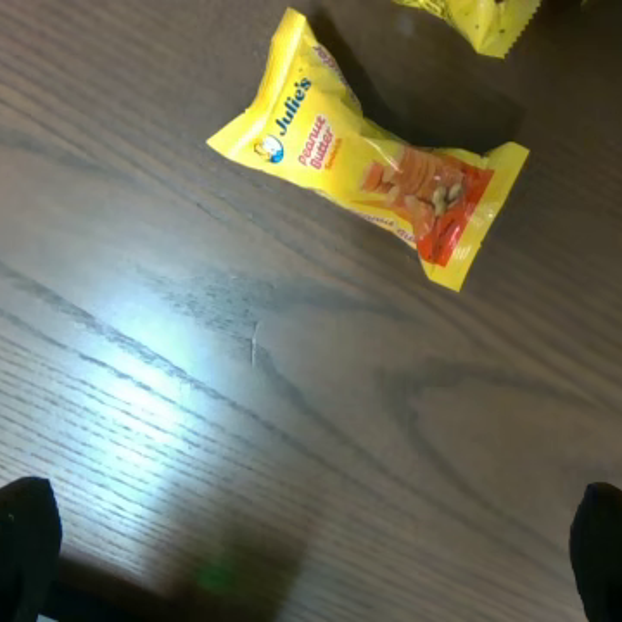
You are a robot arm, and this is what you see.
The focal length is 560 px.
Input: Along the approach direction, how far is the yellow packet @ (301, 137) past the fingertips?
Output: 157 mm
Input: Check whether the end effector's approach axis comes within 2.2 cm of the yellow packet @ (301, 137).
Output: no
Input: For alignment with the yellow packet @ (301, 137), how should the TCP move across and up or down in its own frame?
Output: left: 3 mm / up: 37 mm
